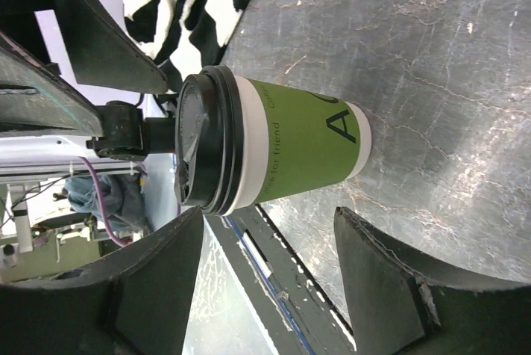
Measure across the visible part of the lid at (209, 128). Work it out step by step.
Physical span ~ 8.1 cm
Opposite edges: (207, 214), (211, 66)
Span in the image = sqrt((211 - 207)**2 + (214 - 66)**2) = 148 px
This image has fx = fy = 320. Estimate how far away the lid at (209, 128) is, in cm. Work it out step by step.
Depth = focal length * physical span / span in the image = 320 * 8.1 / 148 = 17.5 cm
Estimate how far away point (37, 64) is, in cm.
15.9
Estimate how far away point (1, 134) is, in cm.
17.3
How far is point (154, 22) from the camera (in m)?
0.56
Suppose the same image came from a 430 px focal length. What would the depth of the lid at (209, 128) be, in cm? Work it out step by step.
Depth = focal length * physical span / span in the image = 430 * 8.1 / 148 = 23.5 cm
